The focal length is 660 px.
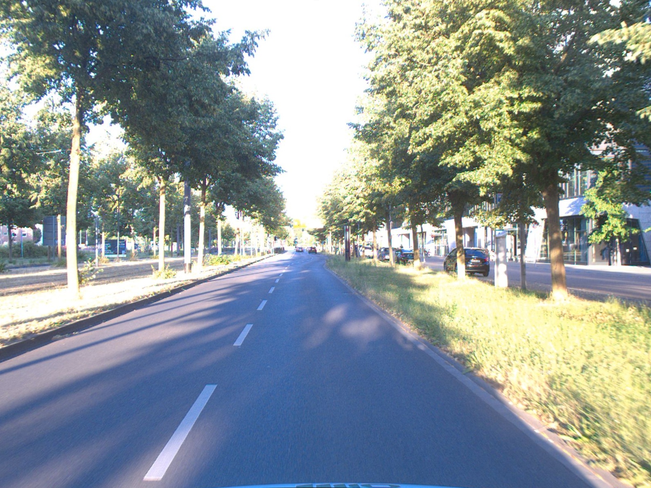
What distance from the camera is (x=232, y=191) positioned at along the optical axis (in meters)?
53.7

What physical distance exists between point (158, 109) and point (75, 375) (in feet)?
32.8

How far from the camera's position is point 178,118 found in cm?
1666

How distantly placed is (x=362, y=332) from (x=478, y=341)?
3.05 meters

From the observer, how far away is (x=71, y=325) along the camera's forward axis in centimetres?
1141

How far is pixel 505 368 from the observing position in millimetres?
7416

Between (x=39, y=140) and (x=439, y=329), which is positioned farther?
(x=39, y=140)

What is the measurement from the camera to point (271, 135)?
1429 inches

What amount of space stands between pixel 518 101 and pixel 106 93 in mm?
10179

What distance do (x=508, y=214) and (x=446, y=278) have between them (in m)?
9.00

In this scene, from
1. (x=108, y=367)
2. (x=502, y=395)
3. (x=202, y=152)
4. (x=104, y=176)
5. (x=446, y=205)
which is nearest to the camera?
(x=502, y=395)

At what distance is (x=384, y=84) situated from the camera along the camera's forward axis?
15.3m

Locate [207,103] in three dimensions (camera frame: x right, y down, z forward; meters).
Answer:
(-2.75, -3.14, 15.30)

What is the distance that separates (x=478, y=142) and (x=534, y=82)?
3.93 metres

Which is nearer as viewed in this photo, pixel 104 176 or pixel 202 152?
pixel 202 152

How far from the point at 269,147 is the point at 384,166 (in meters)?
11.7

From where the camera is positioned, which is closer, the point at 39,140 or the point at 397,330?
the point at 397,330

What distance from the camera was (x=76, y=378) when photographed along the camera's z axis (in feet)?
24.3

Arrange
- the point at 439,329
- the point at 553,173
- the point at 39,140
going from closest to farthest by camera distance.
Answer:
the point at 439,329
the point at 553,173
the point at 39,140

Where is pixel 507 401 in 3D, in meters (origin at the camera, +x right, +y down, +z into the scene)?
(1.82, 1.50, 6.59)

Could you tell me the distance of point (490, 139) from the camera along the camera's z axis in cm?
1509

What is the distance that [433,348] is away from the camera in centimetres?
1012

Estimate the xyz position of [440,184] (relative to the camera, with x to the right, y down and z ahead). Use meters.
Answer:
(4.20, -2.10, 24.23)
